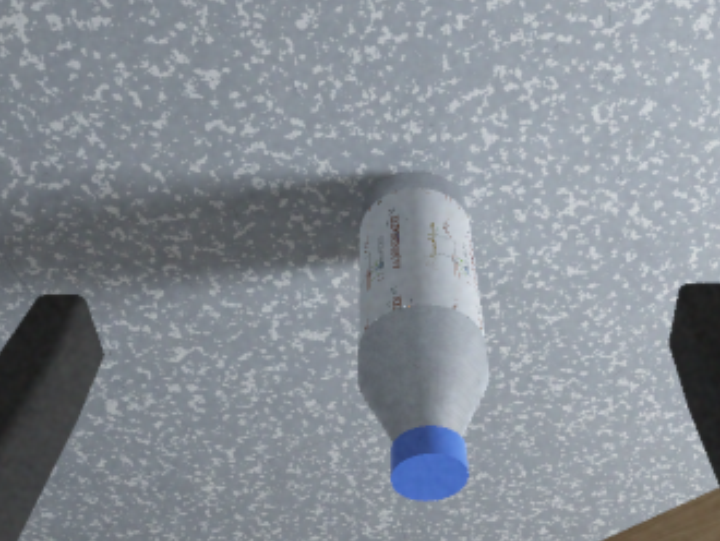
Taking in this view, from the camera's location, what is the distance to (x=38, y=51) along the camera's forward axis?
41.6cm

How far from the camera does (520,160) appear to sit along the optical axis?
0.45 metres

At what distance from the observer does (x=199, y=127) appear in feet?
1.45

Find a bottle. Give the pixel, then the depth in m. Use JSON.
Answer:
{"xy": [420, 330], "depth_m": 0.371}

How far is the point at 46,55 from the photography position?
41.7cm

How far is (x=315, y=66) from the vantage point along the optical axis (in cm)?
41.7
